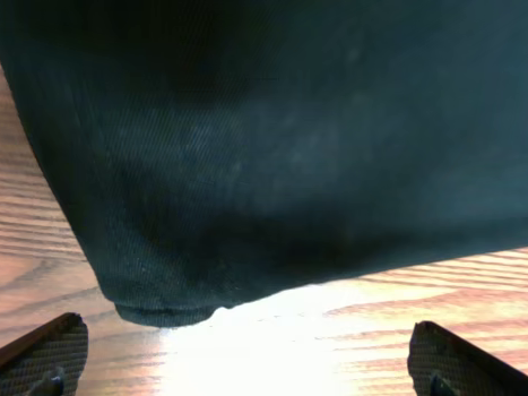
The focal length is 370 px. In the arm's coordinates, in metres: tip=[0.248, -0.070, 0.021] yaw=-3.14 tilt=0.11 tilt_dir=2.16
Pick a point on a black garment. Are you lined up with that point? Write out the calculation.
Black garment: at (288, 143)
Spot straight below the gripper: (243, 252)
Gap right in the picture ≈ 0.013 m
Gap up in the picture ≈ 0.040 m
Picture right, in the arm's axes = (cos(yaw), sin(yaw)) = (cos(-3.14), sin(-3.14)) = (-1.000, -0.002)
Picture up, in the arm's axes = (-sin(yaw), cos(yaw)) = (0.002, -1.000)
Move = gap right × picture right + gap up × picture up = 0.013 × (-1.000, -0.002) + 0.040 × (0.002, -1.000) = (-0.013, -0.040) m
New position = tip + move = (0.248, -0.070) + (-0.013, -0.040) = (0.235, -0.110) m
Length of the move = √((-0.013)² + (-0.040)²) = 0.042 m
Lined up (within 0.02 m)? 0.042 ≥ 0.02, so no
